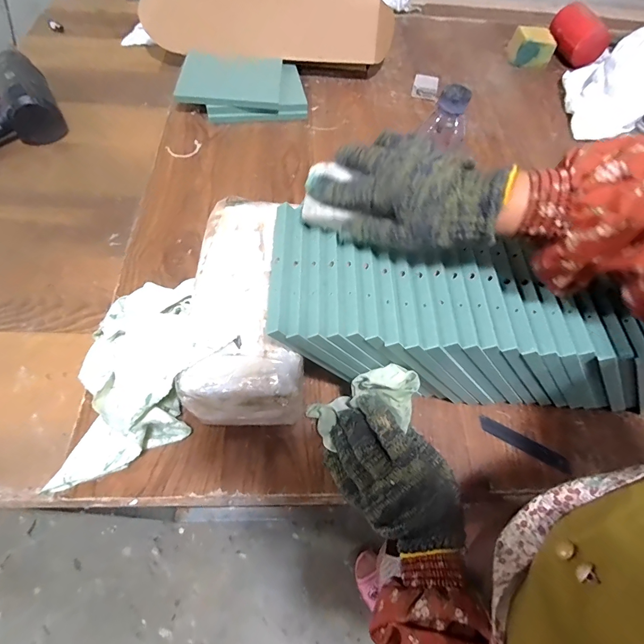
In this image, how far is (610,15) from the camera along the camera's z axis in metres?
1.011

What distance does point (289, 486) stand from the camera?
1.168ft

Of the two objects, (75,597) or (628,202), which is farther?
(75,597)

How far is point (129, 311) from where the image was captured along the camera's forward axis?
0.383 meters

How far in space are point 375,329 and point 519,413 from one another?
23.6cm

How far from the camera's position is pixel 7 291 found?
1.404 ft

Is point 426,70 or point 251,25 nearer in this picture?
point 251,25

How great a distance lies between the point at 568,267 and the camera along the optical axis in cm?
26.9

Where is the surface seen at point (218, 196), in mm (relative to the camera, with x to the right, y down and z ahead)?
(-155, -186, 543)

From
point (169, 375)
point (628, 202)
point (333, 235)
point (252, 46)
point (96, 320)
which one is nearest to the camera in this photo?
point (628, 202)

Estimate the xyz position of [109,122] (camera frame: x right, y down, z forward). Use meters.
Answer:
(-0.356, -0.334, 0.607)

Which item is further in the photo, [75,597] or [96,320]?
[75,597]

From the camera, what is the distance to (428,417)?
40.2cm

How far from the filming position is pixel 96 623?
880mm

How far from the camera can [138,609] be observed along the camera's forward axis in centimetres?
91.5

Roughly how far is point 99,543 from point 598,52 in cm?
165.1

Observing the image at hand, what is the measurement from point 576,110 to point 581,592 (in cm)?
81.8

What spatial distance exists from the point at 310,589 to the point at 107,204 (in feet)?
3.464

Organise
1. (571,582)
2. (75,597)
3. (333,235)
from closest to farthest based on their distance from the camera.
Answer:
(571,582), (333,235), (75,597)

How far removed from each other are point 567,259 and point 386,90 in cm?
61.0

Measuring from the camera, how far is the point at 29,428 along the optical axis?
0.354 meters

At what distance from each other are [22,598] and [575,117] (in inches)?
63.75

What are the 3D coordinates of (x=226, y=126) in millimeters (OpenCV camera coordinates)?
(-161, -326, 611)
